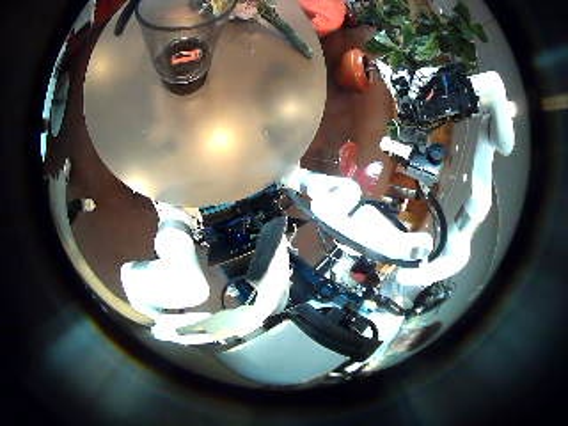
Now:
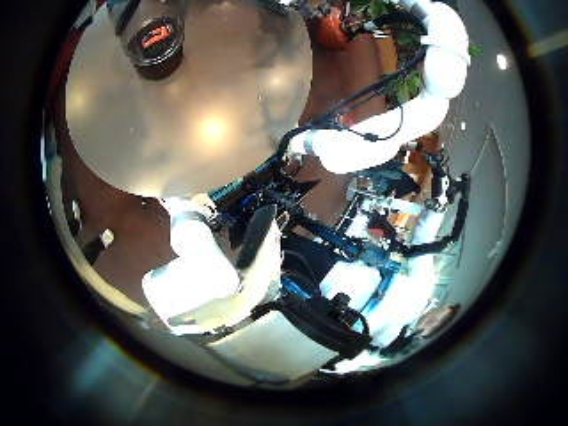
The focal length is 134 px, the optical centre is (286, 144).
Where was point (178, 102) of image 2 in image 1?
[194, 119]
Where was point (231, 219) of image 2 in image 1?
[214, 235]
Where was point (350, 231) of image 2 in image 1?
[330, 272]
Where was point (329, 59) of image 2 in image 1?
[344, 100]
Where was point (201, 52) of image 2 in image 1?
[225, 77]
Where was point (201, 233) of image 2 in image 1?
[184, 241]
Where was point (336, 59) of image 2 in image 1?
[351, 100]
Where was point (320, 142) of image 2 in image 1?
[315, 187]
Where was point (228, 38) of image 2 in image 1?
[252, 69]
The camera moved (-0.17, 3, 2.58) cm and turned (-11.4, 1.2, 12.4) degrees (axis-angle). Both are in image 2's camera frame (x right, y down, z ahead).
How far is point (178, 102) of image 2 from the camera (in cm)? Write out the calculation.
Match in image 1: (194, 119)
Lens distortion: too large to triangulate
Estimated depth ~ 24.8 cm
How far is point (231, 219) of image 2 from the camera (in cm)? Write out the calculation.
Match in image 1: (214, 235)
Lens distortion: too large to triangulate
Estimated depth ~ 45.2 cm
